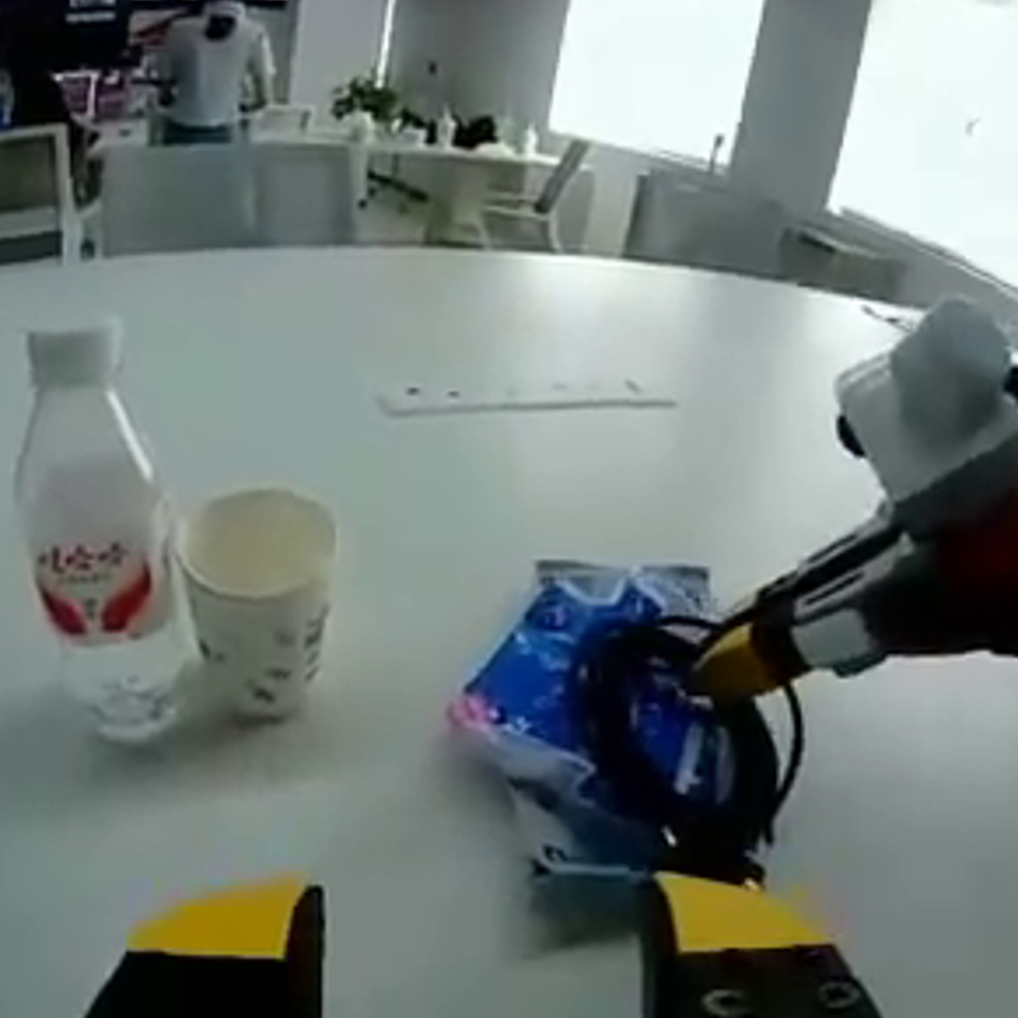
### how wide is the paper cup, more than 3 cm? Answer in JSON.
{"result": true}

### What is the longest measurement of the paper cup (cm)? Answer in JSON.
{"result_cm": 9.7}

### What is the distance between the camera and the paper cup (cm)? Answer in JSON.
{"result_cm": 29.9}

